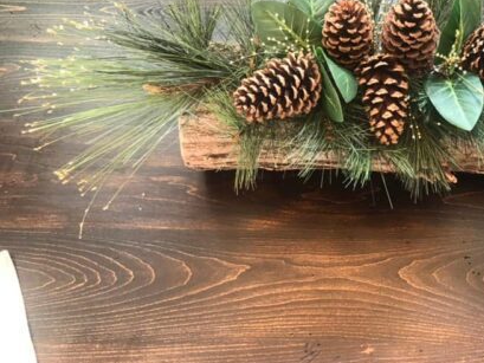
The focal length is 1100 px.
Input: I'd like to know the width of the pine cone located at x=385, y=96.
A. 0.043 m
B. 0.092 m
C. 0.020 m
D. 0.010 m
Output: A.
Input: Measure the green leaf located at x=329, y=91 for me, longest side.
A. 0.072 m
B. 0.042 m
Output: A.
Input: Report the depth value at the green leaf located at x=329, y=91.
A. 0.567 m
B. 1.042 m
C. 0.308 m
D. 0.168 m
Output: B.
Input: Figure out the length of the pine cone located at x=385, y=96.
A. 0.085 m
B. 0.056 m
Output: A.
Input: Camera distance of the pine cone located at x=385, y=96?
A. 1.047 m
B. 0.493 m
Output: A.
